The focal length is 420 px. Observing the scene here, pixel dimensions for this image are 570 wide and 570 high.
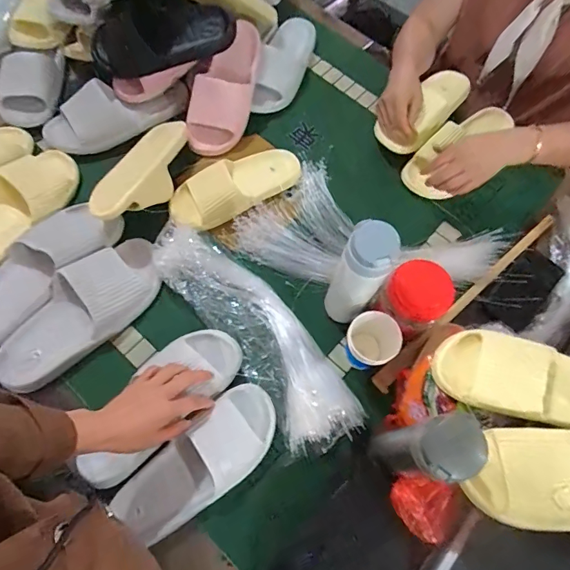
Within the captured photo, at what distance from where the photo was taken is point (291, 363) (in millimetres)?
643

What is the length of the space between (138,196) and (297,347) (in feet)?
1.122

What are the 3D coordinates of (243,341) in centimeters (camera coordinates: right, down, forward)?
(-6.6, 8.9, 67.0)

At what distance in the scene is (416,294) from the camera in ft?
1.892

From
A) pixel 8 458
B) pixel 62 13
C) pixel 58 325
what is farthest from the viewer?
pixel 62 13

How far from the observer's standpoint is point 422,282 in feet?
1.902

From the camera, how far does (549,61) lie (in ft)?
2.761

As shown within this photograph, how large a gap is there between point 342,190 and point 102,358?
528mm

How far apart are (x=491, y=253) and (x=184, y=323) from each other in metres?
0.553

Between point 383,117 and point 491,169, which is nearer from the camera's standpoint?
point 491,169

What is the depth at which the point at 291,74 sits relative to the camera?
0.892 m

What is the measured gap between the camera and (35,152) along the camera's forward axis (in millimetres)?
751

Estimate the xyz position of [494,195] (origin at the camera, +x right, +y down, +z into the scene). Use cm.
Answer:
(39.8, -16.9, 80.4)

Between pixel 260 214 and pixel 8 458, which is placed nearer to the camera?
pixel 8 458

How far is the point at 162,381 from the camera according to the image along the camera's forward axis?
538 mm

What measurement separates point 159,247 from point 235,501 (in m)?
0.391

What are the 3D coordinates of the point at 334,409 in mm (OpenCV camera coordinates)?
(70, 175, 593)

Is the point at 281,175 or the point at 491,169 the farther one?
the point at 281,175

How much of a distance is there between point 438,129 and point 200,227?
503mm

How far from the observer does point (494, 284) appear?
0.747 meters

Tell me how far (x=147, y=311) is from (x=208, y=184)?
26.7cm

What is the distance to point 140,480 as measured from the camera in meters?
0.567

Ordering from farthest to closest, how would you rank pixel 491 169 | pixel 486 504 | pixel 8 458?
pixel 491 169, pixel 486 504, pixel 8 458
